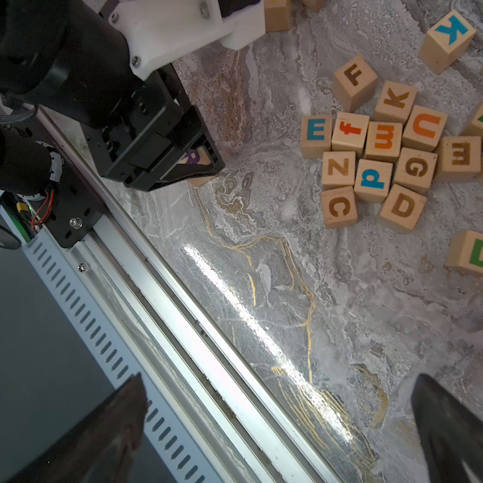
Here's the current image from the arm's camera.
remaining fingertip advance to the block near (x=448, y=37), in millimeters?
231 millimeters.
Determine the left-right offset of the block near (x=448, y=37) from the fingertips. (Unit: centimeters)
Right: 15.3 centimeters.
